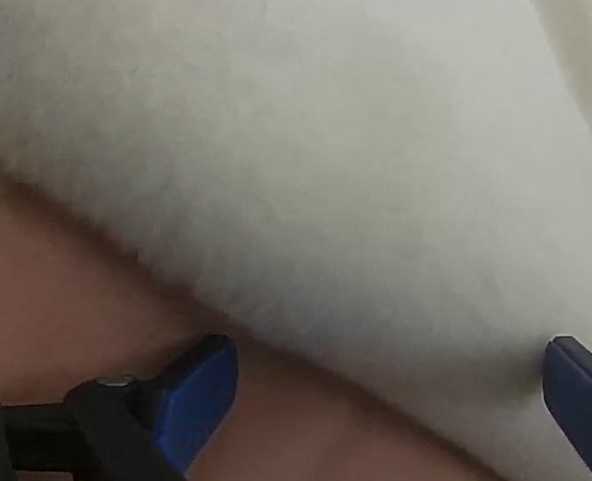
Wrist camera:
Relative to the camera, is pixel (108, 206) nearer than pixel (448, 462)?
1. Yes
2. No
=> 1
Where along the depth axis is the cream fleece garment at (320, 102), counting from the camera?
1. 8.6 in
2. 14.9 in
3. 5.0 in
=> 3
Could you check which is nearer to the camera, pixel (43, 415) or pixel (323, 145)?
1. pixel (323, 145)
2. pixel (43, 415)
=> 2
